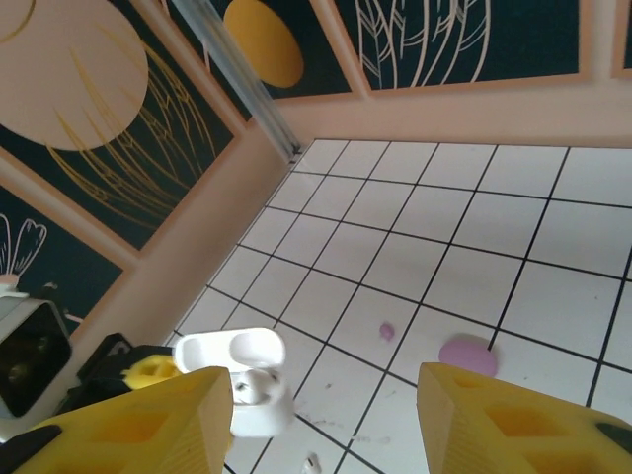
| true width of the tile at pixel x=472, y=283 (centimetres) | 9 |
